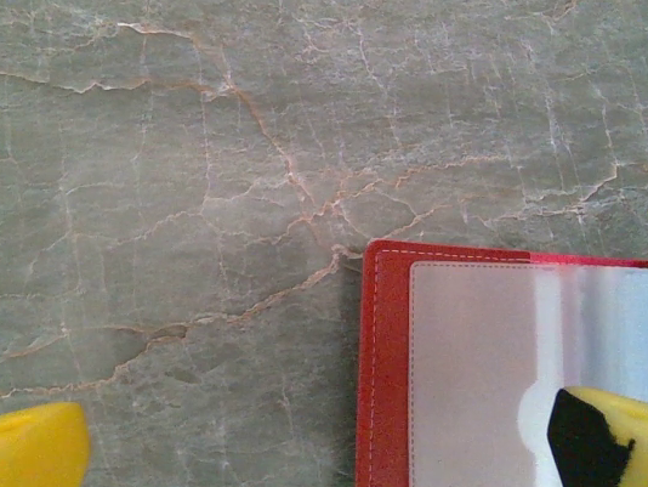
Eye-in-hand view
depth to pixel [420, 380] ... 6.0in.
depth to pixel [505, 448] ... 6.1in.
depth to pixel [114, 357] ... 5.8in.
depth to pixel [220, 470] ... 5.9in.
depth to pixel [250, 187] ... 6.1in.
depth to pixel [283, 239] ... 6.1in.
